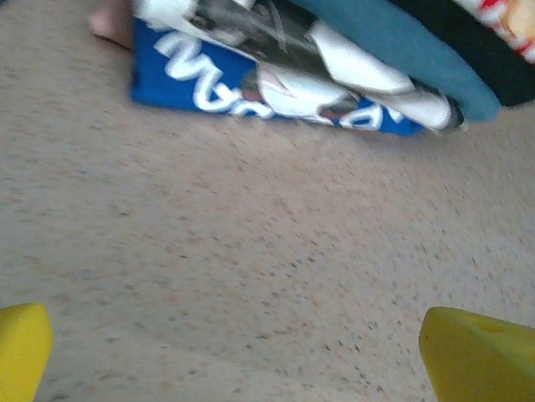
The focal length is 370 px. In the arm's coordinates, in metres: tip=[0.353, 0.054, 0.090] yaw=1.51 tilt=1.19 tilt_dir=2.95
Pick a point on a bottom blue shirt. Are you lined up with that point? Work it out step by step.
Bottom blue shirt: at (210, 95)
Where the gripper would land, going straight down: (174, 389)
Offset right in the image ≈ 0.000 m
Offset up in the image ≈ 0.162 m
Image right, in the arm's axes = (cos(yaw), sin(yaw)) = (cos(1.51), sin(1.51)) = (0.061, 0.998)
Image up, in the arm's axes = (-sin(yaw), cos(yaw)) = (-0.998, 0.061)
Move = offset right × image right + offset up × image up = 0.000 × (0.061, 0.998) + 0.162 × (-0.998, 0.061) = (-0.162, 0.010) m
New position = tip + move = (0.353, 0.054) + (-0.162, 0.010) = (0.191, 0.064) m
Length of the move = √((-0.162)² + 0.010²) = 0.162 m
Lined up (within 0.02 m)? 0.162 ≥ 0.02, so no
